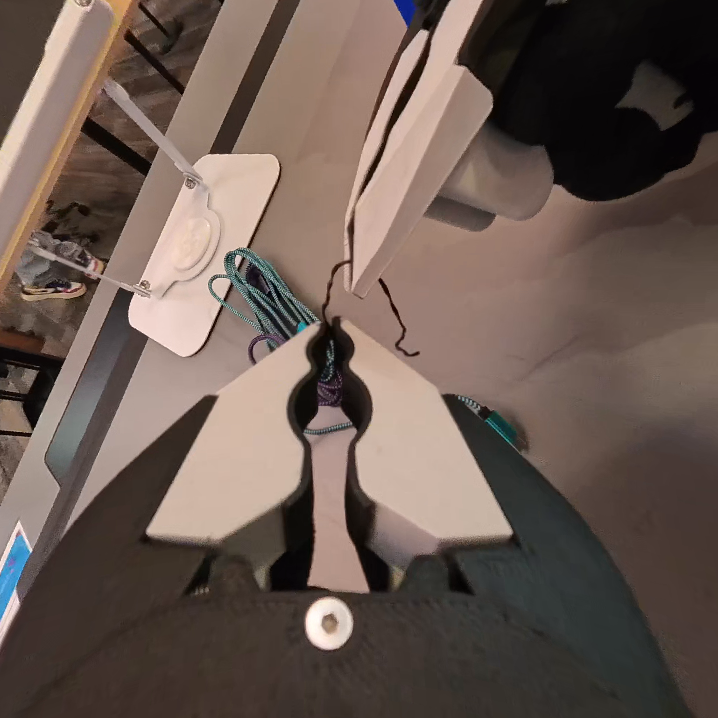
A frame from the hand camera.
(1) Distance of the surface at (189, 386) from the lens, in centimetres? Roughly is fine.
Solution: Maybe 36 centimetres.
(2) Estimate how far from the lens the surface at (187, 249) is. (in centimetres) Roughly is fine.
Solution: 40 centimetres, roughly.
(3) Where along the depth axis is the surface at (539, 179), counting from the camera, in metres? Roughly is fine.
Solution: About 0.13 metres from the camera.
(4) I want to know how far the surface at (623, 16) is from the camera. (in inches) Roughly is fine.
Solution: Approximately 4 inches.
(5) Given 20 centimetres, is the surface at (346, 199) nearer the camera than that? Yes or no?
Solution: No
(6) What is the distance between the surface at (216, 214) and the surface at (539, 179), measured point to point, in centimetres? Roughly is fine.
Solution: 36 centimetres or so.
